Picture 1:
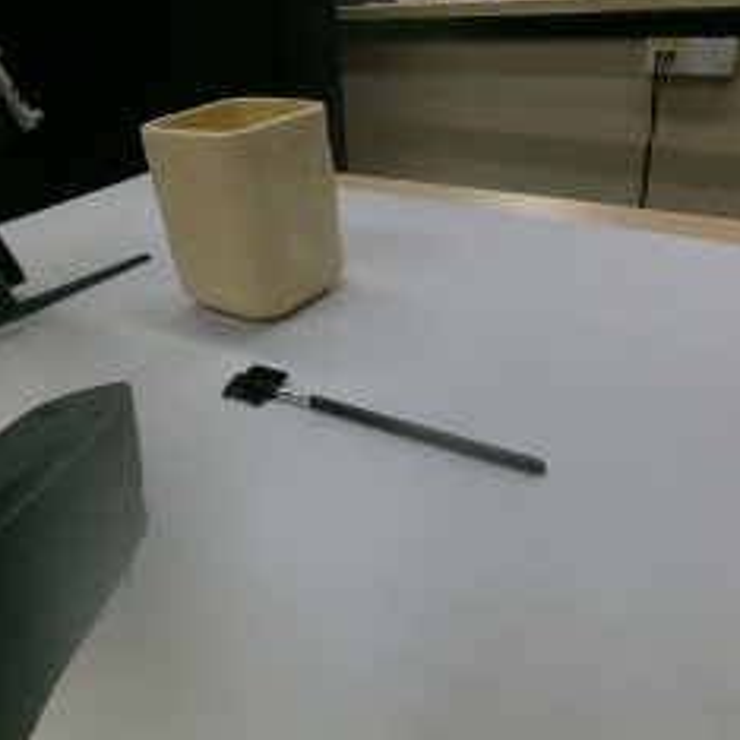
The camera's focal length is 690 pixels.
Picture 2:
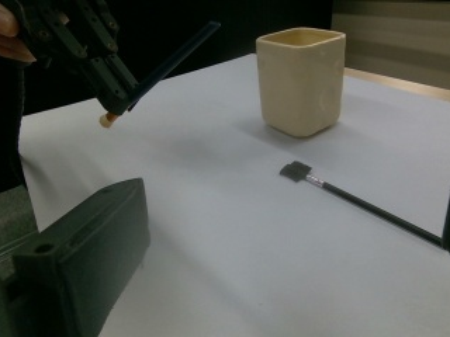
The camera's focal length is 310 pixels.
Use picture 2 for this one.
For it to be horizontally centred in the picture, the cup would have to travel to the left.
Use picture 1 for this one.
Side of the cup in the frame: left.
